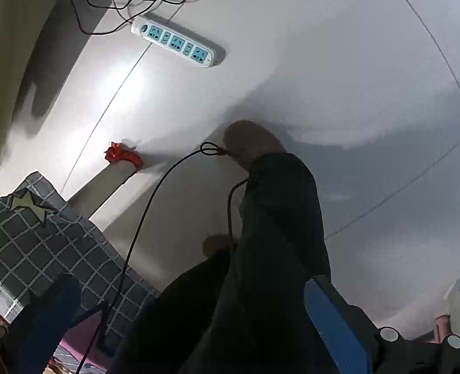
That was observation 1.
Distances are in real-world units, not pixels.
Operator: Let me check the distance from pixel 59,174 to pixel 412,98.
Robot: 116.8 cm
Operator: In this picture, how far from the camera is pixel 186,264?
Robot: 95.2 cm
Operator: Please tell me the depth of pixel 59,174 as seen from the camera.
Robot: 88.4 cm
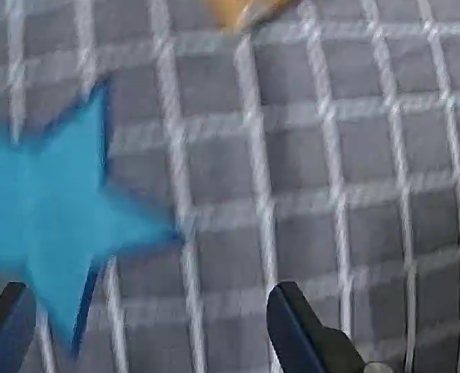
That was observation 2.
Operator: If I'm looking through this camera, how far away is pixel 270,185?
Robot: 20.4 cm
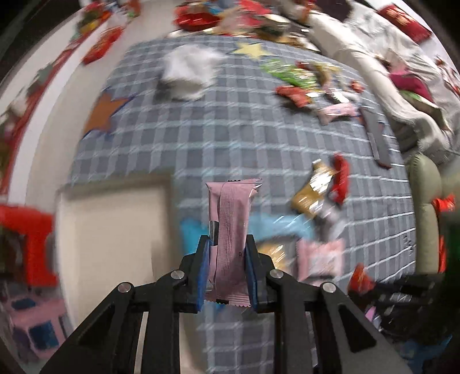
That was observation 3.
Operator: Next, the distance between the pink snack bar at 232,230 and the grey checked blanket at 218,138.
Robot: 17.3 cm
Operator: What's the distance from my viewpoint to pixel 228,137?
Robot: 24.9 cm
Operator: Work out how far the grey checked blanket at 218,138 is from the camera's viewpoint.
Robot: 24.7 cm
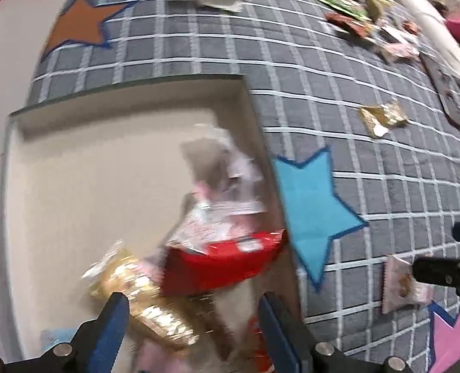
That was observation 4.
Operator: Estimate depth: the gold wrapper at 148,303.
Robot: 15.1 cm
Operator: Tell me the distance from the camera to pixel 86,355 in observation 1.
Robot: 34.6 cm
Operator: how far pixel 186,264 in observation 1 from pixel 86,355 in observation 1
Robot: 61.1 cm
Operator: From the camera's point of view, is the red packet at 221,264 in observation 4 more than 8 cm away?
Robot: Yes
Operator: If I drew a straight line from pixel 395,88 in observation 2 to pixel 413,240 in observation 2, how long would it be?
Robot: 8.0 cm
